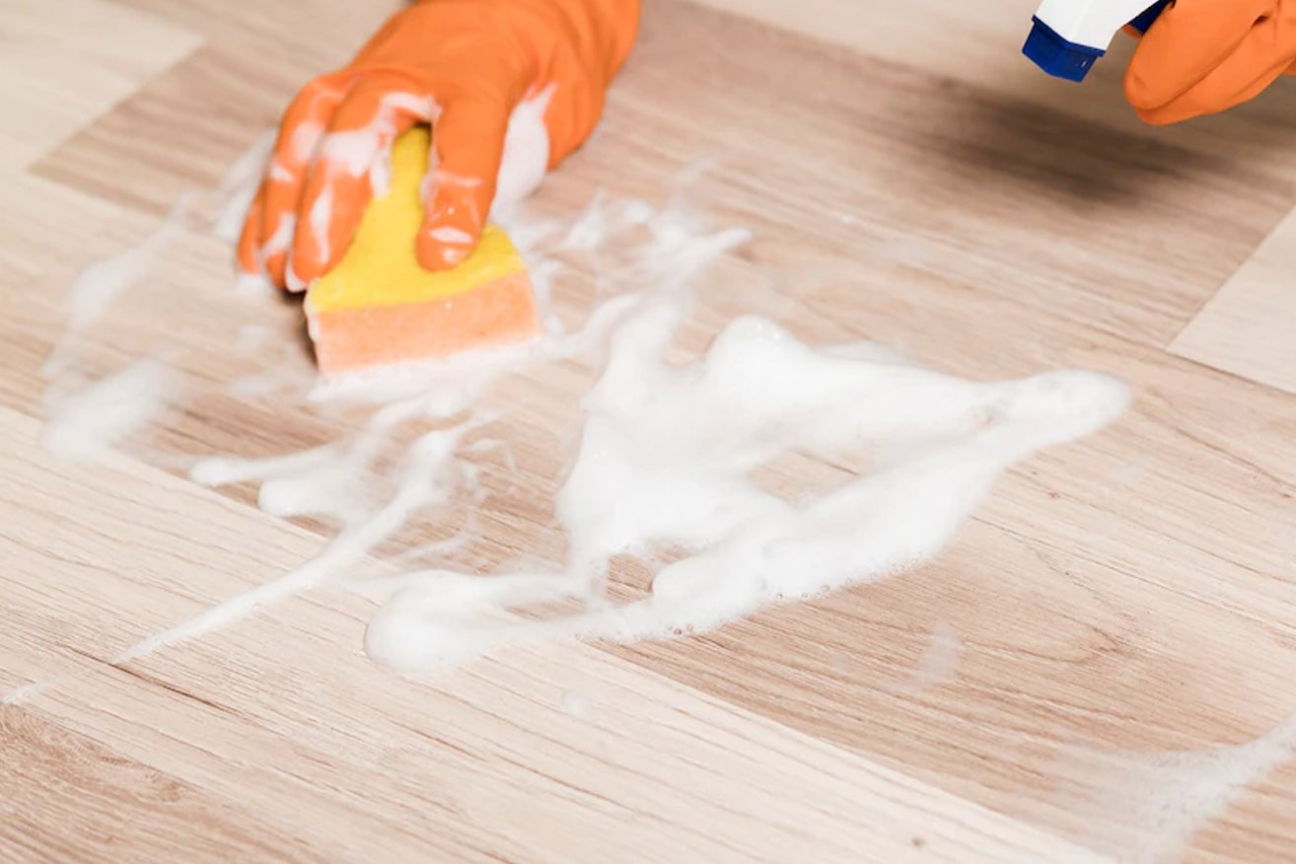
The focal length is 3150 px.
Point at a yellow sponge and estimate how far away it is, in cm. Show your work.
Position in the image: (413, 293)
Edges: (304, 302), (529, 275)
Apparent size = √((529 − 304)² + (302 − 275)²) = 227 px
Real size ≈ 7.0 cm
Distance = focal length × real size / apparent size = 3150 × 7.0 / 227 = 97.1 cm
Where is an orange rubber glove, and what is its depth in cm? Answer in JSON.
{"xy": [482, 3], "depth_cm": 105.0}
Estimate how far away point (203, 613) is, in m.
0.897
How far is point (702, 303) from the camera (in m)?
0.999
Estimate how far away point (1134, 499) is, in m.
0.931
